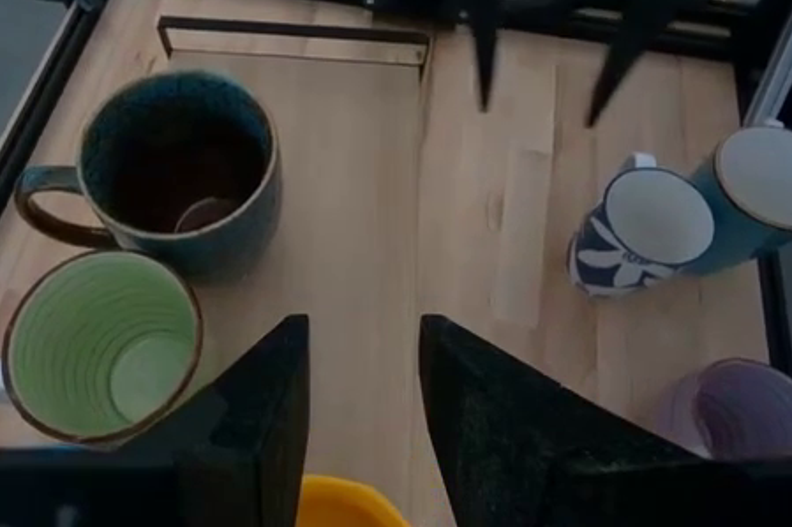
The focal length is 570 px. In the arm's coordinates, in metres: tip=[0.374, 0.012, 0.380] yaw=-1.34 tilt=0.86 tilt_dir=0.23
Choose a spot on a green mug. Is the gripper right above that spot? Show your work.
Green mug: at (92, 371)
Spot straight below the gripper: (335, 513)
Offset right in the image ~ -0.124 m
Offset up in the image ~ 0.048 m
Image right, in the arm's axes = (cos(yaw), sin(yaw)) = (cos(-1.34), sin(-1.34)) = (0.229, -0.973)
Image up, in the arm's axes = (-sin(yaw), cos(yaw)) = (0.973, 0.229)
Move = offset right * image right + offset up * image up = -0.124 * (0.229, -0.973) + 0.048 * (0.973, 0.229) = (0.018, 0.132) m
New position = tip + move = (0.374, 0.012) + (0.018, 0.132) = (0.392, 0.144) m
Length of the move = sqrt(0.018**2 + 0.132**2) = 0.133 m
Lined up (within 0.02 m)? 0.133 >= 0.02, so no
